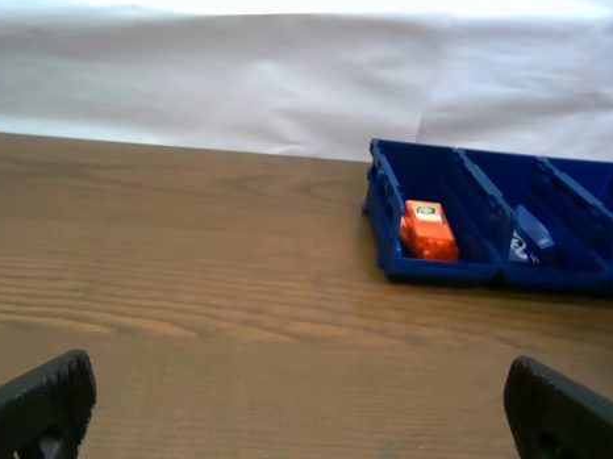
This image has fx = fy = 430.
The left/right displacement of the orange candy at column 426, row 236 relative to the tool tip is 10.6 cm to the right.
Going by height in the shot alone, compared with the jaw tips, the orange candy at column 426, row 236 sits higher.
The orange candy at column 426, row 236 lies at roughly 38.7 cm from the camera.
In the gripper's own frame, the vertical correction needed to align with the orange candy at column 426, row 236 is 10.9 cm down.
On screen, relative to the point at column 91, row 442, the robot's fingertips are higher.
